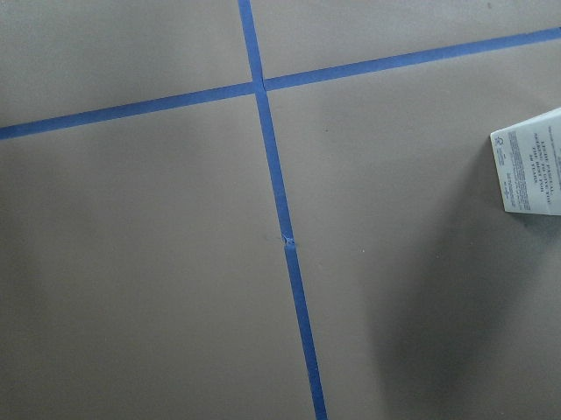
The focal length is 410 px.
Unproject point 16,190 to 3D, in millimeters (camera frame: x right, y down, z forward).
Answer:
(-221, -18, 339)

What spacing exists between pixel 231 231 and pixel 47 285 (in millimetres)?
162

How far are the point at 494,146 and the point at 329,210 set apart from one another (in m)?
0.151

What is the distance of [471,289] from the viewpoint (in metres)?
0.355

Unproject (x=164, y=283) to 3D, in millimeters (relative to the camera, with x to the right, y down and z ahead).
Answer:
(-99, 60, 346)

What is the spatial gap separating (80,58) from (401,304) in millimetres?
341

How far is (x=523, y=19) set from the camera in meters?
0.345

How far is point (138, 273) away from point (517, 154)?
12.69 inches

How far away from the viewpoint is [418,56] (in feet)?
1.129

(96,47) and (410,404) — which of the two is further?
(410,404)

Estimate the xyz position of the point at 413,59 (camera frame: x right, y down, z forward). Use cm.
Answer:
(11.2, -13.0, 34.4)

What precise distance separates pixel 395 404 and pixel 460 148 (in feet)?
0.757

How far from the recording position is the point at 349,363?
0.355 metres

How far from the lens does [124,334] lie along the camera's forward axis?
0.347 metres

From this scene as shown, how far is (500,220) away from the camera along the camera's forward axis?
353 millimetres

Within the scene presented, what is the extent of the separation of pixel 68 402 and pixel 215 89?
295 millimetres

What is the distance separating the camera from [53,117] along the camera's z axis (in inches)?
13.26

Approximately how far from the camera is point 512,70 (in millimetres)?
347

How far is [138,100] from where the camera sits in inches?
13.33
